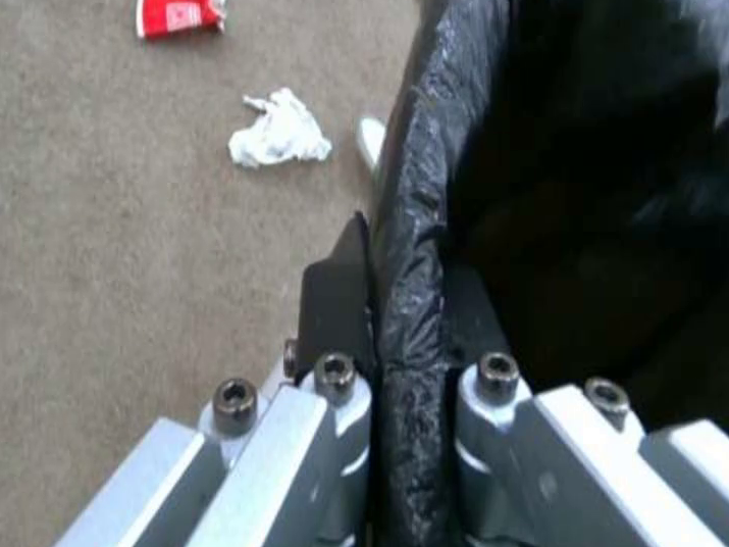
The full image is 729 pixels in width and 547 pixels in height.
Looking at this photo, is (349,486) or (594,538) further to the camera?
(349,486)

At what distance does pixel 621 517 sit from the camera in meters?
0.063

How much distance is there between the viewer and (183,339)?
1.373 ft

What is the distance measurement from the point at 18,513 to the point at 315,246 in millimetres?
304

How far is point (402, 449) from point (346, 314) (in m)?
0.025

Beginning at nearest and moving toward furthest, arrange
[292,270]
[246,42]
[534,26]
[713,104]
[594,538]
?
[594,538] < [534,26] < [713,104] < [292,270] < [246,42]

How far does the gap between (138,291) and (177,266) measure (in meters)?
0.039

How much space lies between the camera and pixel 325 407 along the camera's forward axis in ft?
0.265

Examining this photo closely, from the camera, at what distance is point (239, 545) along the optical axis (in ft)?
0.203

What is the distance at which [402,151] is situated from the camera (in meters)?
0.105

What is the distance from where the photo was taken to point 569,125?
163 millimetres

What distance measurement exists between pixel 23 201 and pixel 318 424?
43.9 centimetres

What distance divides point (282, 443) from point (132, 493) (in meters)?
0.022

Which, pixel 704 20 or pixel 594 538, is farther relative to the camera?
pixel 704 20

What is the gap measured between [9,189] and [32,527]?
21.6 cm

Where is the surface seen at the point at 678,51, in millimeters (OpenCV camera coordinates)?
(92, -49, 148)

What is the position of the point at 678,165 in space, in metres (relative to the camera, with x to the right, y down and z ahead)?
(0.107, -0.028, 0.174)

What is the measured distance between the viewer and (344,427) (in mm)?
87

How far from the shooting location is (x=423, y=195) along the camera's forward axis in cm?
10.2

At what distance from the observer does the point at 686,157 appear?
17.2 cm

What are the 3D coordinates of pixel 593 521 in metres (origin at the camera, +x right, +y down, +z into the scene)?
(0.031, 0.025, 0.069)

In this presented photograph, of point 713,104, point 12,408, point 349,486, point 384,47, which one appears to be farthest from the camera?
point 384,47

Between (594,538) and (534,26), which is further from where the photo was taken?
(534,26)
